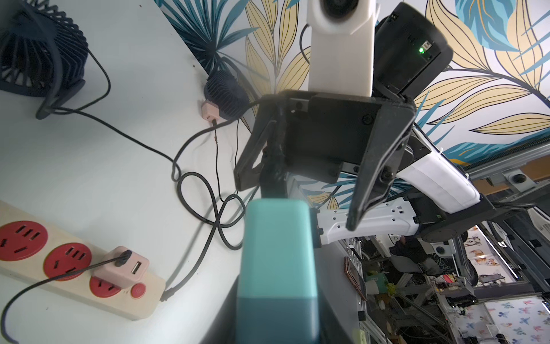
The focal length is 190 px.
In this photo, of the point at [408, 196] and the point at [96, 98], the more distant one is the point at [408, 196].
The point at [219, 199] lies at roughly 44.8 cm from the camera.
Of the two, the point at [473, 139] and the point at [157, 310], the farther is the point at [473, 139].
The distance from the camera to the point at [259, 321] is 5.8 cm.
The distance separating the point at [157, 310] and the point at [408, 196] is roughly 49.1 cm.
The camera sees the point at [409, 178] at a depth of 29.2 cm.
